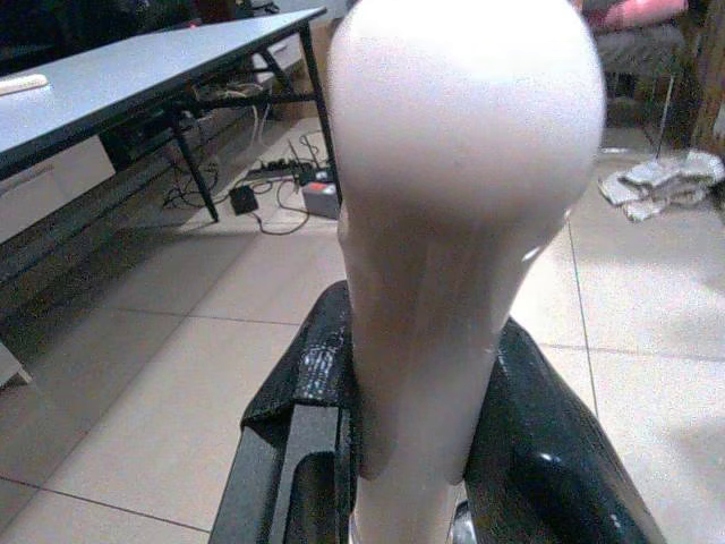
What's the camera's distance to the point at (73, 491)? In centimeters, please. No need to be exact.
I'd say 84 centimeters.
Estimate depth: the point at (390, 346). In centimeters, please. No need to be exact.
6 centimeters from the camera.
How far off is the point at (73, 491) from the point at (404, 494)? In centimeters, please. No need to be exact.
Around 101 centimeters, point to point.
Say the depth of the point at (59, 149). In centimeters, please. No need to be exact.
I'd say 56 centimeters.
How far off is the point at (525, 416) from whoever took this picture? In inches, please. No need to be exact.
That's 2 inches.
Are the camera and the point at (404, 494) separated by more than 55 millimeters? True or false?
True
